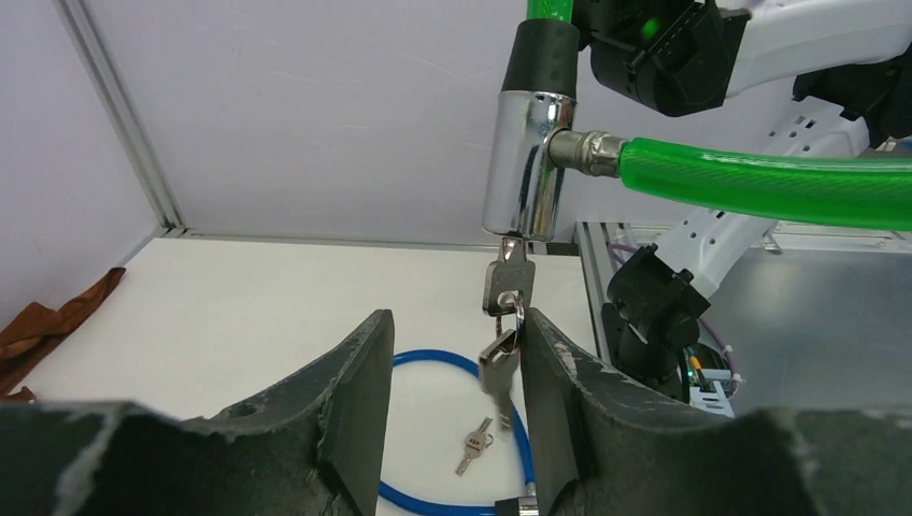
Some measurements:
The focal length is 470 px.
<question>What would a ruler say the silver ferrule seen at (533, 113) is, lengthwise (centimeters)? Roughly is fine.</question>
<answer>About 4 cm</answer>
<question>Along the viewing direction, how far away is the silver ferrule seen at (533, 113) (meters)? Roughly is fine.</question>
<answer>About 0.12 m</answer>
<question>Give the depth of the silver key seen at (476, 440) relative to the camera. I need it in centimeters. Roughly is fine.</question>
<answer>About 47 cm</answer>
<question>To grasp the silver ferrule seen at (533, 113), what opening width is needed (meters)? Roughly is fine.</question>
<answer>About 0.02 m</answer>
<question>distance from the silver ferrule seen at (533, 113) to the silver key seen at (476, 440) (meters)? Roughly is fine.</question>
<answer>About 0.41 m</answer>
